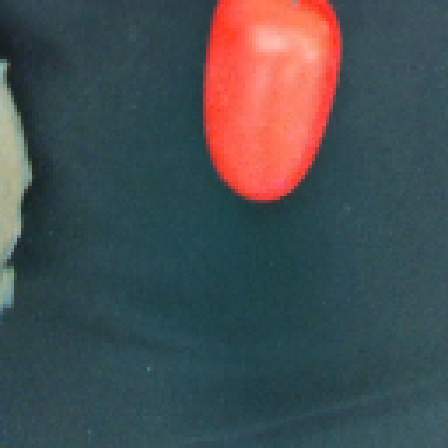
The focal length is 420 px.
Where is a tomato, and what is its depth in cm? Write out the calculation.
Position in the image: (271, 96)
Edge pixels: (204, 101), (330, 101)
Apparent span = 330 − 204 = 126 px
True span ≈ 4.5 cm
Distance = focal length × true span / apparent span = 420 × 4.5 / 126 = 15.0 cm
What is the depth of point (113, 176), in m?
0.20
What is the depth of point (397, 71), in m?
0.18
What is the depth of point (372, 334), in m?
0.23
